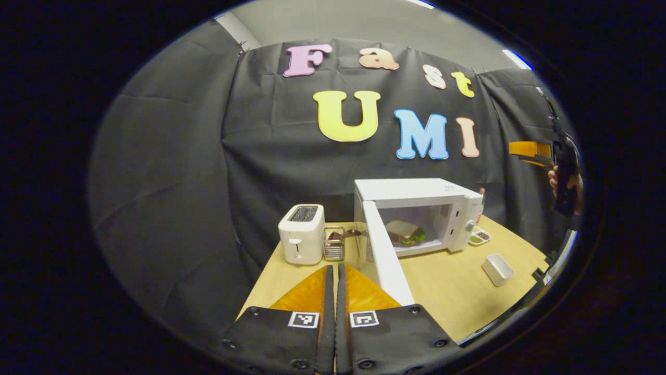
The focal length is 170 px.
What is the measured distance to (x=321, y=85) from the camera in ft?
2.503

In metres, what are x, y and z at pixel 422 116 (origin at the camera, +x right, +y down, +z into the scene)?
(0.533, -0.497, 0.798)

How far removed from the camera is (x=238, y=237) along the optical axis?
93.8cm

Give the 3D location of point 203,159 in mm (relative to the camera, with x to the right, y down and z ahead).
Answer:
(-605, -164, 594)

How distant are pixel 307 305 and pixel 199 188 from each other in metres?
0.774

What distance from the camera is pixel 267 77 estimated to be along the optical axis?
0.717 m

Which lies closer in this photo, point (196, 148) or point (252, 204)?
point (196, 148)

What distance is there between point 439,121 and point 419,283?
3.249 ft

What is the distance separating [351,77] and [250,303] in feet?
4.047

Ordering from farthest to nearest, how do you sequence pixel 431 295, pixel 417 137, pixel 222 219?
pixel 417 137
pixel 222 219
pixel 431 295

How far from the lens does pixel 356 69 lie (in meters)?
0.741

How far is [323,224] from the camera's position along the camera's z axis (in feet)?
2.068

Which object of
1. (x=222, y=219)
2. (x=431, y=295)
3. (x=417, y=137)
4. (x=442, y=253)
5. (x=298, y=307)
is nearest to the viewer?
(x=298, y=307)

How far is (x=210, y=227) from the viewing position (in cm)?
62.8

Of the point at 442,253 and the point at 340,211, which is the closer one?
the point at 442,253

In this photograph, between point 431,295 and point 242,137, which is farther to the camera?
point 242,137

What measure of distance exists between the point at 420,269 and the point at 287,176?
0.759m

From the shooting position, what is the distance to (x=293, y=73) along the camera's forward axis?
2.422 ft

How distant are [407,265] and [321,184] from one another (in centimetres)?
58.4

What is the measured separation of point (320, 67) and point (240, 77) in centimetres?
50.7

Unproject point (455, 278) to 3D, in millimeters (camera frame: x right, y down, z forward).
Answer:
(412, 335, 365)

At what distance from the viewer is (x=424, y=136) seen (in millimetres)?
818

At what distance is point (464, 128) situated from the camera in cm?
79.6
